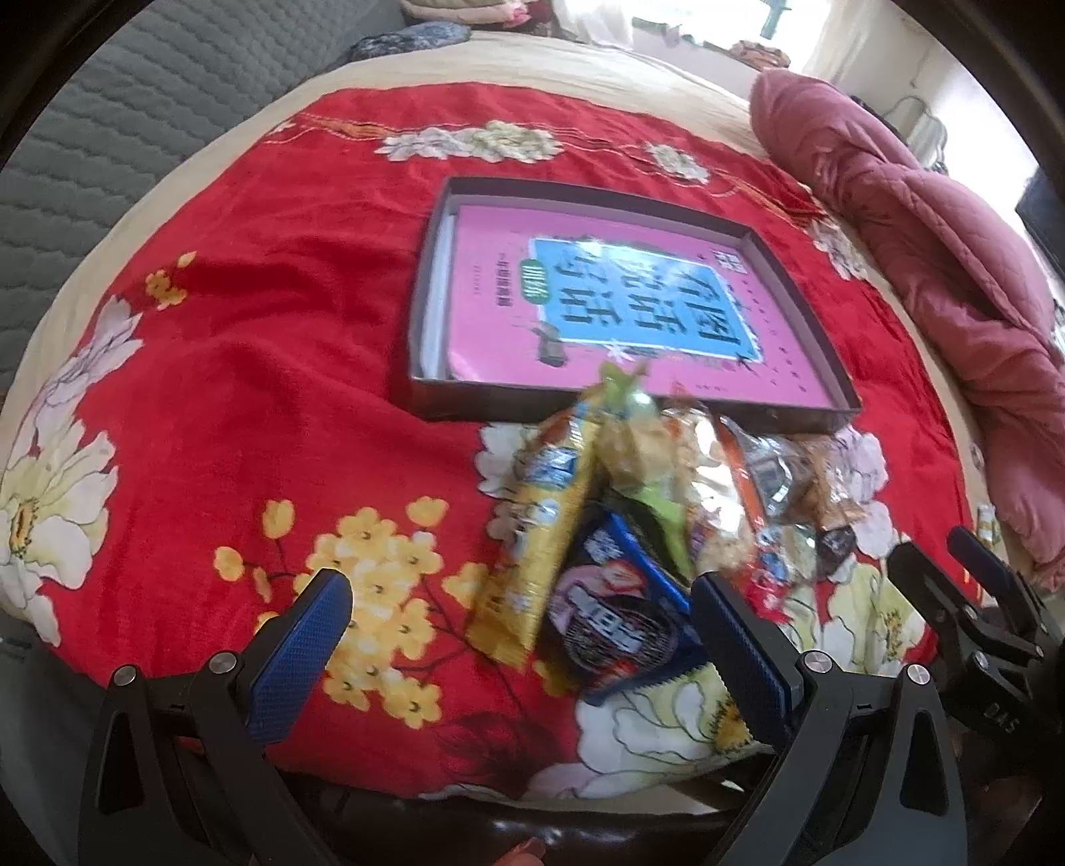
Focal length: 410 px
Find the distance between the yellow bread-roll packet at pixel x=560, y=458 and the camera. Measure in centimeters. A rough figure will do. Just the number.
16
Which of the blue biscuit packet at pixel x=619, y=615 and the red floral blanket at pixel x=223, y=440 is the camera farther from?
red floral blanket
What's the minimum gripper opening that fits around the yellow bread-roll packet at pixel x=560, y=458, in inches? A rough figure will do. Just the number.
1
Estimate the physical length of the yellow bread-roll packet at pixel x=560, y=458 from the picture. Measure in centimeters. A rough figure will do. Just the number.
11
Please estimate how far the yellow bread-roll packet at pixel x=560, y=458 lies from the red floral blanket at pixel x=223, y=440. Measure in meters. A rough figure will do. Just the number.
0.18
